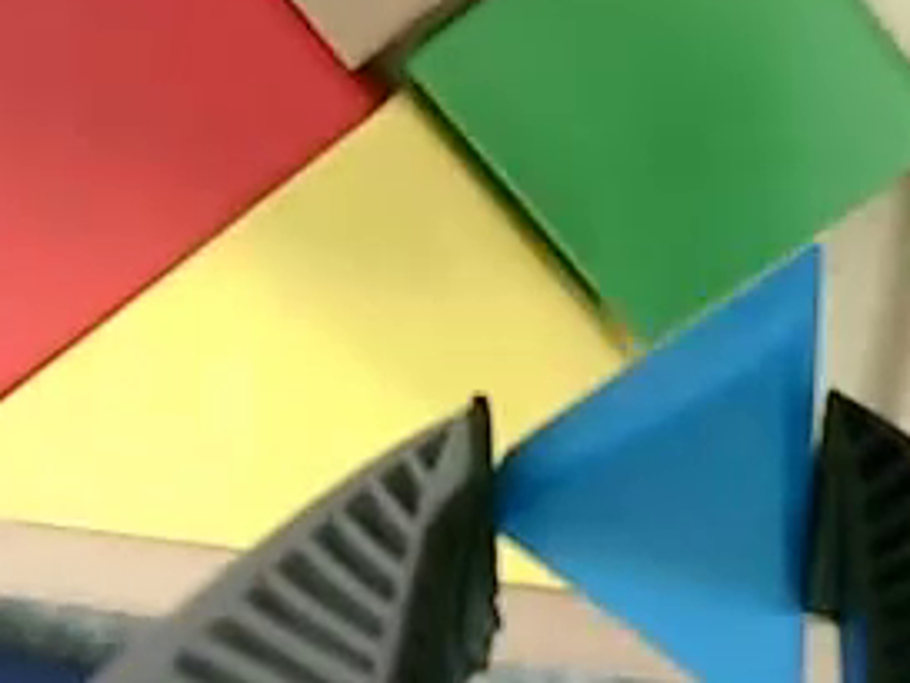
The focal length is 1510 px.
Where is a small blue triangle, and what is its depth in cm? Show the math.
Pixel: (691, 461)
Endpoints: (501, 471), (814, 492)
Size in the image = √((814 − 501)² + (492 − 471)²) = 314 px
Real size ≈ 2.3 cm
Distance = focal length × real size / size in the image = 1510 × 2.3 / 314 = 11.1 cm
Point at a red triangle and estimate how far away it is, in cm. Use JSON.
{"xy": [8, 24], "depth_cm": 12.7}
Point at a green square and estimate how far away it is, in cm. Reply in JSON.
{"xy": [671, 71], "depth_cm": 12.4}
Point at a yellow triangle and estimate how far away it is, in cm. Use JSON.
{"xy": [291, 378], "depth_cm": 14.1}
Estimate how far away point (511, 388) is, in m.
0.142
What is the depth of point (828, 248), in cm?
13.7
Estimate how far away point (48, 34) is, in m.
0.127
